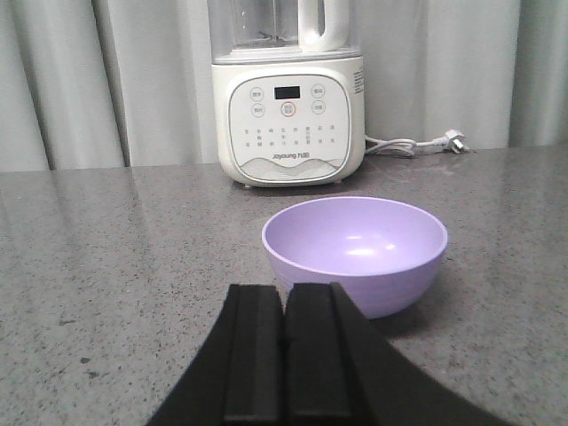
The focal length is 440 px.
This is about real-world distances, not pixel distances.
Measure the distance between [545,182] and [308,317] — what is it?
0.571 meters

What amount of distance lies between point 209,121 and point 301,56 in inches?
9.96

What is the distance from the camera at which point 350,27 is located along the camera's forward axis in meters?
0.544

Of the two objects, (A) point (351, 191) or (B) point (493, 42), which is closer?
(A) point (351, 191)

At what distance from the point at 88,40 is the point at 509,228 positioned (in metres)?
0.647

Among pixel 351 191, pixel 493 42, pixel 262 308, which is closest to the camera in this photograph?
pixel 262 308

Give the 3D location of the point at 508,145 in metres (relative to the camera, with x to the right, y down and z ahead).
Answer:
(0.369, -0.091, 0.728)

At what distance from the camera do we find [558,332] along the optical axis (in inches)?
11.64

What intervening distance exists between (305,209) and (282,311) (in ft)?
0.925

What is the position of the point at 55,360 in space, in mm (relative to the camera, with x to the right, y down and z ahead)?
(-154, 109, 302)

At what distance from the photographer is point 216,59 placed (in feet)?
1.809

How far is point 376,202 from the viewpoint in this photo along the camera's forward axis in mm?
382

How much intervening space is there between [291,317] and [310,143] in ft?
1.489

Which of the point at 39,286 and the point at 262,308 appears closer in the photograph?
the point at 262,308

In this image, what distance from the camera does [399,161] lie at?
0.680 m

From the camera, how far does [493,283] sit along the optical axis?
0.354 m

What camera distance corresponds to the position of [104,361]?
0.297 metres

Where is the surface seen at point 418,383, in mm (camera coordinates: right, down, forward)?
(22, 30, 72)

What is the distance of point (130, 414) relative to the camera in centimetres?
25.4

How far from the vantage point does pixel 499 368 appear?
0.269 meters

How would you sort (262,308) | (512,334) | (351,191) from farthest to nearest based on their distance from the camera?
(351,191), (512,334), (262,308)

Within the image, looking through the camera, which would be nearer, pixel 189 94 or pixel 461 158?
pixel 461 158

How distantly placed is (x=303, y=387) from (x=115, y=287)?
34.8 cm
